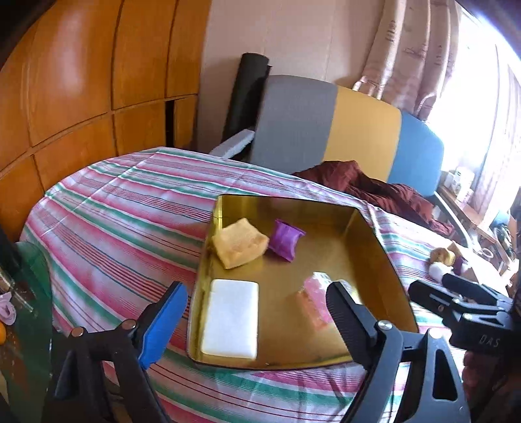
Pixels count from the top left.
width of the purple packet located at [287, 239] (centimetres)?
Around 4.5 cm.
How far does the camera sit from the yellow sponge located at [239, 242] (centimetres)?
Around 29.2 cm.
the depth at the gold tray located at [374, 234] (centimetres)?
Around 30.8 cm.
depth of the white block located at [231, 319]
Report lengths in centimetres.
Around 20.9 cm.
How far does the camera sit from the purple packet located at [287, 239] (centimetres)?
Around 31.4 cm.
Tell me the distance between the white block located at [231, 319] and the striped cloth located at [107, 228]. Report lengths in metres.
Around 0.303 m.
